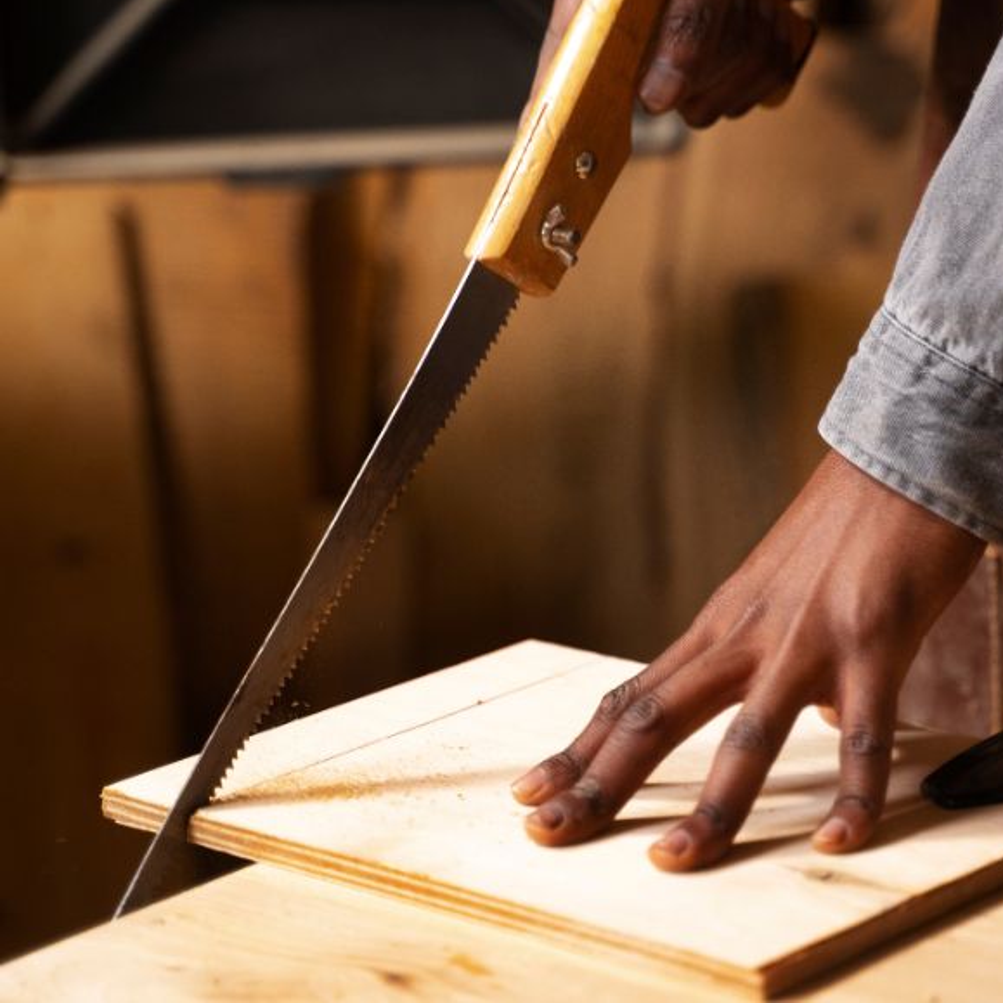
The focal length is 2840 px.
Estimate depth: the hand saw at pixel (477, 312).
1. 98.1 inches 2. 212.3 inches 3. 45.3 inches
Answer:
3
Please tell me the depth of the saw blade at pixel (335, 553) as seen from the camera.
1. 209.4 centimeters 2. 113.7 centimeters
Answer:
2
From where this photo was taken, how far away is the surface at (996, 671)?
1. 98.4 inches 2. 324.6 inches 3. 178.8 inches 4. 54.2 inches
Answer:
4
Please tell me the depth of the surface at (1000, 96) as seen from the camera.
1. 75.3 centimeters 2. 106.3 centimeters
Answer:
2
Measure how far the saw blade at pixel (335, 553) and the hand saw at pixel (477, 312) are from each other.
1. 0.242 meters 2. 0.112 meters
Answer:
2
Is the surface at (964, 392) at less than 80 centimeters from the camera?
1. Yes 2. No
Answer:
2
